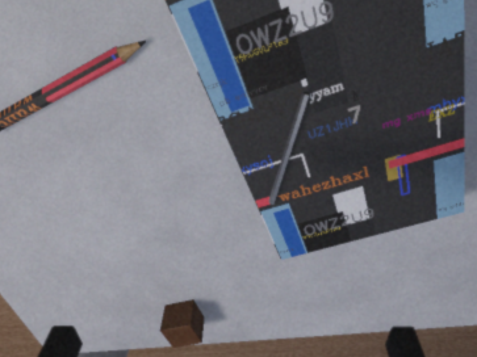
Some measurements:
Check whether the end effector's approach axis comes within 2 inches of the pencil. Answer: No.
Q: lateral offset of the cube from the end effector's fingertips. A rough figure will do. Reply in plain English. Answer: Something like 2 inches to the left.
Along the approach vector, what's the offset from the TCP to the pencil? A rough figure will do. Reply in plain English. Answer: 6 inches ahead.
What is the lateral distance, with direction, from the gripper tips to the driver bit? A rough figure will do. Reply in plain English. Answer: Maybe 1 inch to the right.
By how much, and which way, is the book off to the side of the gripper? A rough figure will do. Reply in plain English. Answer: About 2 inches to the right, I think.
Quick check: fingertips to the book, along the approach axis, how far? A rough figure will do. Reply in plain English. Answer: Still 5 inches.
Whether the spot at (124, 294) is to the gripper's right. Answer: No.
